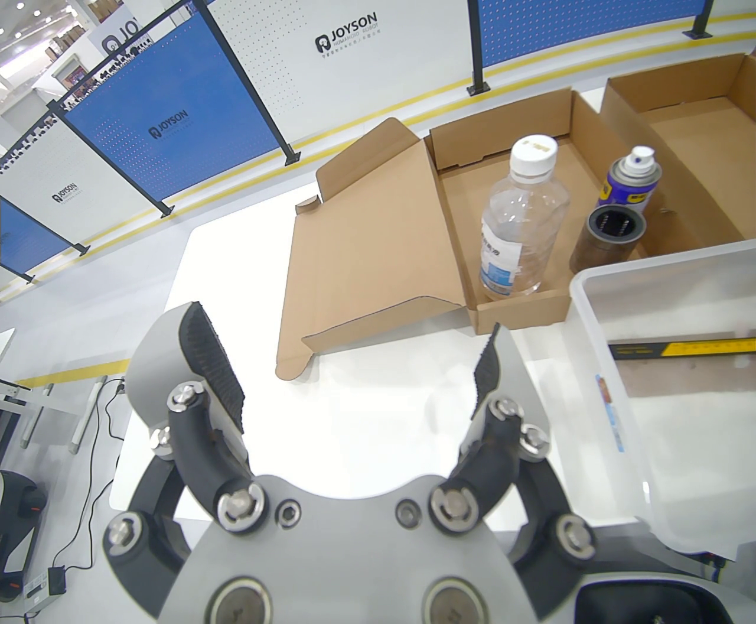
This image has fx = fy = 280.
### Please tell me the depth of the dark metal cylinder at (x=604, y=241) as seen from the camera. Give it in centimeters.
~25.9 cm

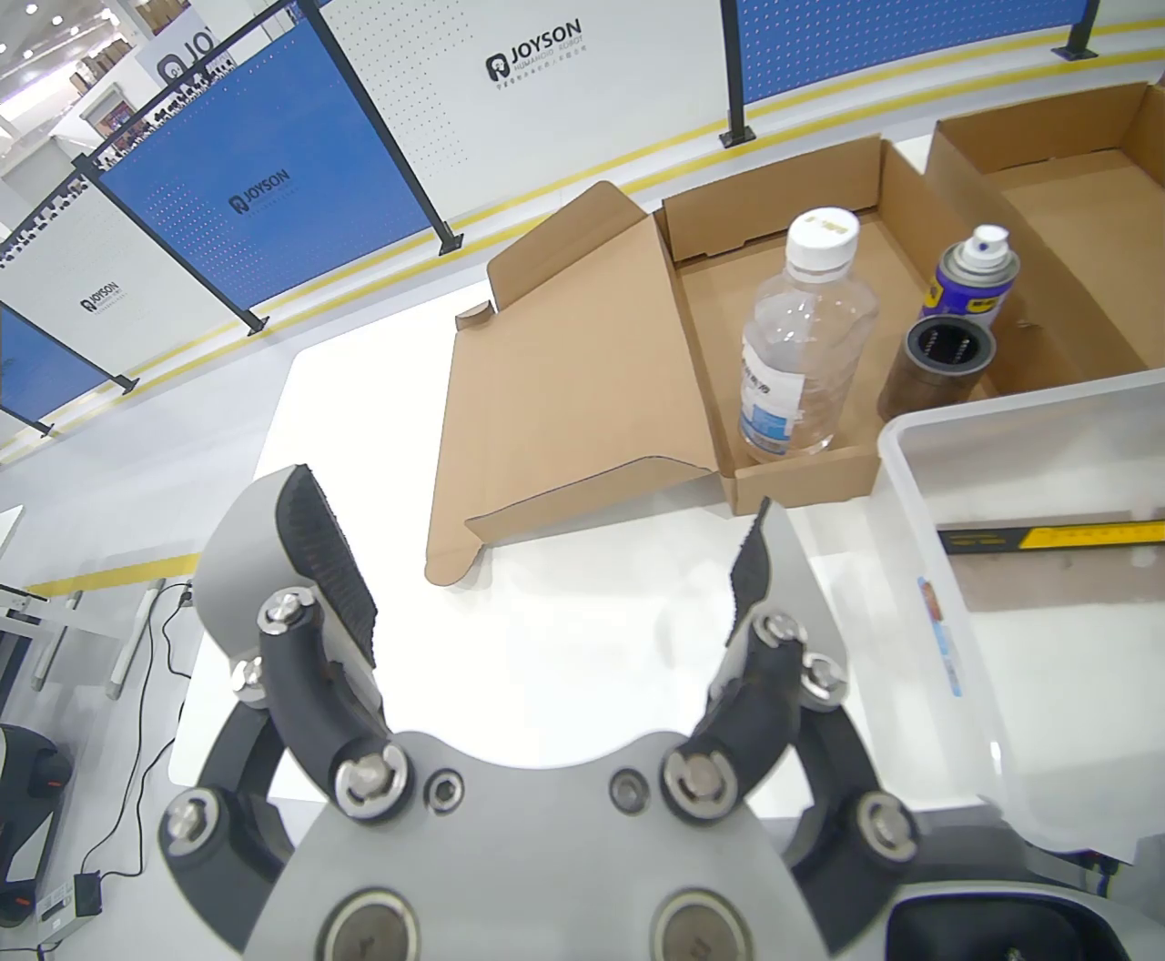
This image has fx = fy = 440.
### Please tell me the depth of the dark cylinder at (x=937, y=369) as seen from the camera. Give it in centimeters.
~25.7 cm

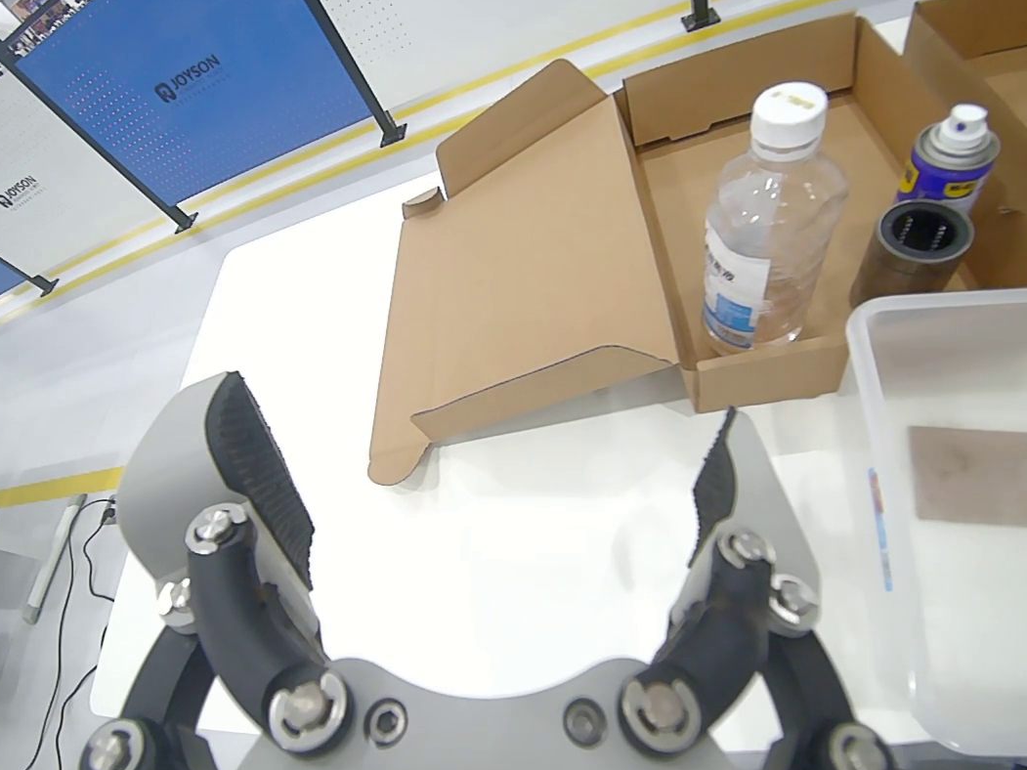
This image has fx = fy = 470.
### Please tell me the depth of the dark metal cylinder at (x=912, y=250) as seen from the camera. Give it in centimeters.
~26.0 cm

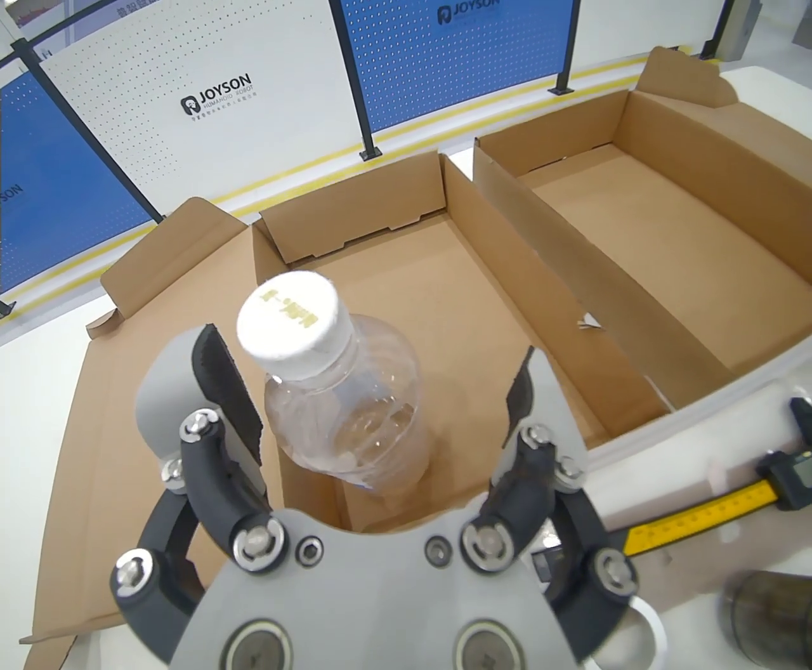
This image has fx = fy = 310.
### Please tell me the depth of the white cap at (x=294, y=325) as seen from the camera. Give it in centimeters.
~7.9 cm

